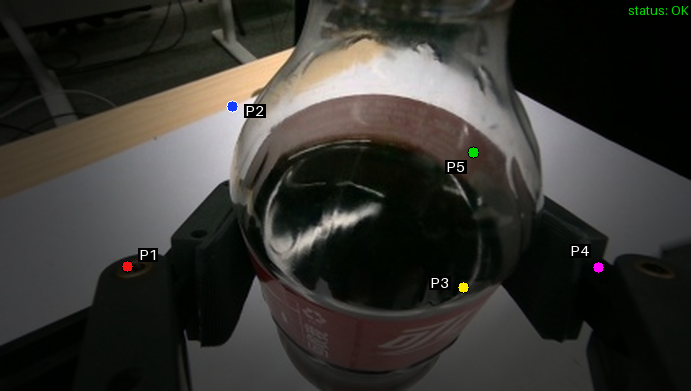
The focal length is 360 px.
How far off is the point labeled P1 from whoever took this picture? Close to 71 mm.
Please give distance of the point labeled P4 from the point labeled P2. Close to 403 mm.
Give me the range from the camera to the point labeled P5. Roughly 63 mm from the viewpoint.
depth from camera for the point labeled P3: The camera is 64 mm from the point labeled P3.
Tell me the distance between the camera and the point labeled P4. Roughly 75 mm from the viewpoint.
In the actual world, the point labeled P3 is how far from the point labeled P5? About 25 mm, straight-line.
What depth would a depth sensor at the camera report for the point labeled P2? Roughly 412 mm.
